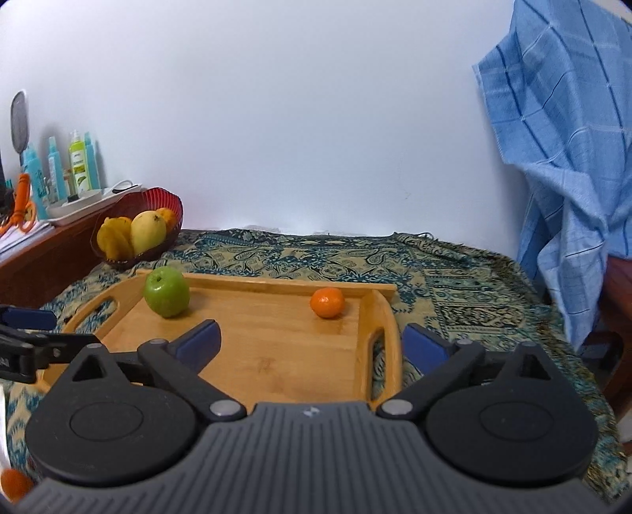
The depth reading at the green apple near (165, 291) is 30.9 cm.
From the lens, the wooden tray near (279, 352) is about 27.8 cm away.
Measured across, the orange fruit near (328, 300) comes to 3.8 cm.
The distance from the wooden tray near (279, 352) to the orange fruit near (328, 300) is 7.7 cm.
